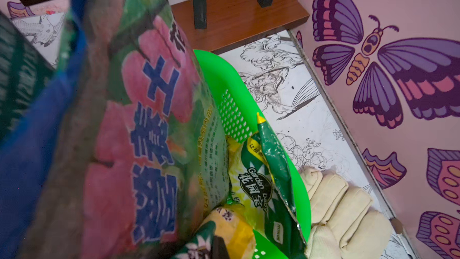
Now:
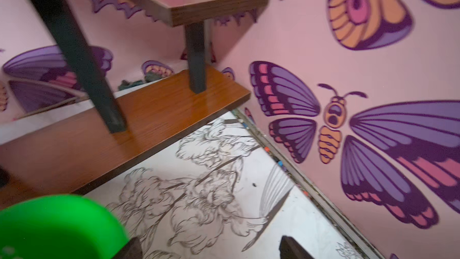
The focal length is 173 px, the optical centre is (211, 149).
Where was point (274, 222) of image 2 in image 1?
[299, 111]
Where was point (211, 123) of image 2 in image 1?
[269, 37]
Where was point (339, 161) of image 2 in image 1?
[359, 83]
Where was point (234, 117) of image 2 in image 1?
[288, 36]
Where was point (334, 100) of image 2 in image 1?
[375, 31]
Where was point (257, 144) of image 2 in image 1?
[302, 61]
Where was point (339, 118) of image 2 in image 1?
[372, 47]
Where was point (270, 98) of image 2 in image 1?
[325, 23]
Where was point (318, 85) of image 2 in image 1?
[369, 16]
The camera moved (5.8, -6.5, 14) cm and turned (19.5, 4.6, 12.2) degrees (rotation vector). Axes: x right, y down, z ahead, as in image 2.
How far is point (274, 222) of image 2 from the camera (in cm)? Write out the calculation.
Same point in image 1: (299, 111)
Lens distortion: small, but non-square pixels can throw off triangulation
Estimated depth ≈ 20.4 cm
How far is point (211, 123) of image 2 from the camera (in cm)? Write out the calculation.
Same point in image 1: (269, 37)
Lens distortion: small, but non-square pixels can throw off triangulation
Estimated depth ≈ 30.7 cm
